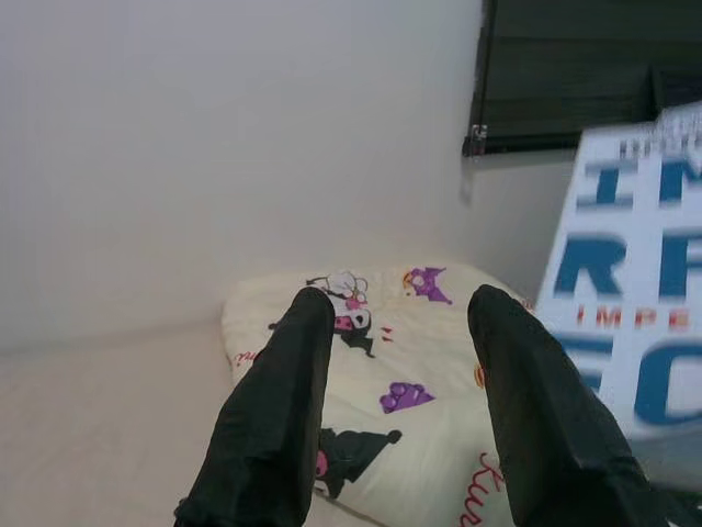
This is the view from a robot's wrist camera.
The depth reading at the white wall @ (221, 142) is 33.2 inches.
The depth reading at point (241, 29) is 31.5 inches.
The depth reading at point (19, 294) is 32.6 inches.
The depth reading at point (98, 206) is 32.3 inches.
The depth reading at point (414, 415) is 23.2 inches.
